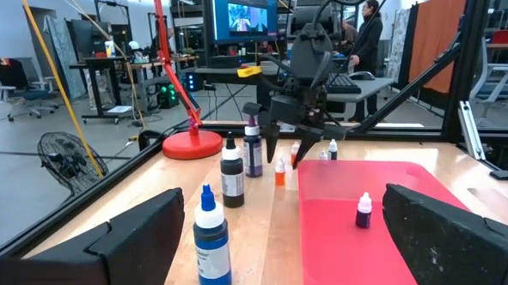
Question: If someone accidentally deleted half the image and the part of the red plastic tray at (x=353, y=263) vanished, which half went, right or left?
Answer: right

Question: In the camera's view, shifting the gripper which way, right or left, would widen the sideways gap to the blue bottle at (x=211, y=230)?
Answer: right

